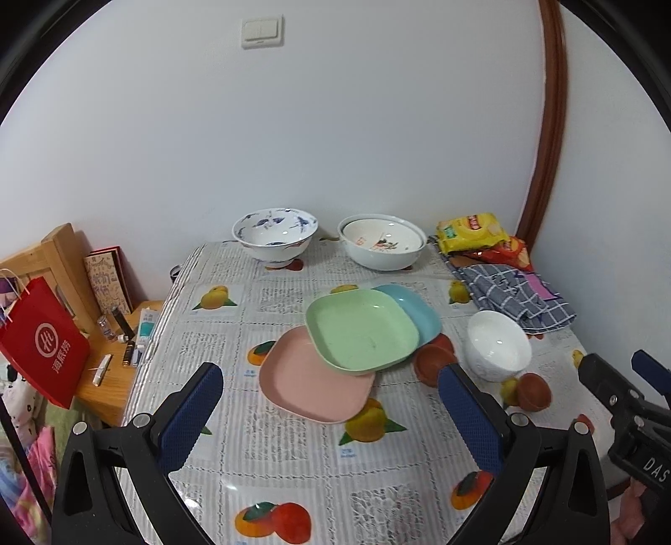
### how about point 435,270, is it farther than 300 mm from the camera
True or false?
true

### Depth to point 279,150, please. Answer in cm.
Looks like 50.8 cm.

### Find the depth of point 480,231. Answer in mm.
Looks like 540 mm.

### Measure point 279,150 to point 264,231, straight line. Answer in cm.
Around 19.4 cm, point to point.

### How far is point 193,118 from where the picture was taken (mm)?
About 424 mm.

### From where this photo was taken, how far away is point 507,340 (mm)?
Roughly 354 mm from the viewpoint.

